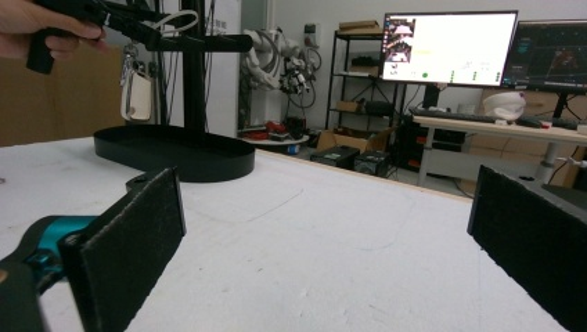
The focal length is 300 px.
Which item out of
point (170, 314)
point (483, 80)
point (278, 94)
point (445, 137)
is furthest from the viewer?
point (278, 94)

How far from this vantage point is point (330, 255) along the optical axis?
0.256 m

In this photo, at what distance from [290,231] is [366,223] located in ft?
0.280

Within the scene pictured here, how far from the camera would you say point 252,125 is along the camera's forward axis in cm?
327.6

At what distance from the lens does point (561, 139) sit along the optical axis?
3.830 ft

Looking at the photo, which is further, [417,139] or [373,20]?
[373,20]

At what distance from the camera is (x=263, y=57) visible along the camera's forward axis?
3.087 meters

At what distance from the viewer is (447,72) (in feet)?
5.032

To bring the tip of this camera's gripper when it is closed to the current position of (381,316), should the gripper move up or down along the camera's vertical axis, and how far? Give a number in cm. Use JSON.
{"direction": "down", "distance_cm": 8.9}

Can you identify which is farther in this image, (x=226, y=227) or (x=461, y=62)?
(x=461, y=62)

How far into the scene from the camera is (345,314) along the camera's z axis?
19.3 centimetres

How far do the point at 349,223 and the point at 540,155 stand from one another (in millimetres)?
1767

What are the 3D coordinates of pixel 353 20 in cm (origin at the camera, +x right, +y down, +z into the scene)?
(63.0, -151.4, 308.9)

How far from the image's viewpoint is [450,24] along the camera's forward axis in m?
1.469

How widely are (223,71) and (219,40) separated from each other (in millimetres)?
2111

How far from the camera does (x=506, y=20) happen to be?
137.3cm

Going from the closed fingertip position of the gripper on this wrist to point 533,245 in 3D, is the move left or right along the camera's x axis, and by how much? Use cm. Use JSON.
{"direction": "right", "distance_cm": 4.9}

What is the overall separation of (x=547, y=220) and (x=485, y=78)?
1722mm

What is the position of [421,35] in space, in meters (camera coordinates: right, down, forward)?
(0.663, -0.677, 1.537)

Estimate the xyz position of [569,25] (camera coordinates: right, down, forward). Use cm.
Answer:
(123.6, -63.0, 133.7)

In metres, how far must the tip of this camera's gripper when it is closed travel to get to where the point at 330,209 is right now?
0.240

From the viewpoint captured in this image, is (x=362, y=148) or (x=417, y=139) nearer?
(x=362, y=148)

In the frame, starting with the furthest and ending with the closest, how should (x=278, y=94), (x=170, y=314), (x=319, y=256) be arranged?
(x=278, y=94), (x=319, y=256), (x=170, y=314)

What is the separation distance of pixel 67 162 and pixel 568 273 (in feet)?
1.776

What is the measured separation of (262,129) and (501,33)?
218.1cm

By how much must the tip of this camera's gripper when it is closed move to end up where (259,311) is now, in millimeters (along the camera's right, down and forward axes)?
(-30, 84, 78)

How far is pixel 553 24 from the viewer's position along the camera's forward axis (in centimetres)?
136.0
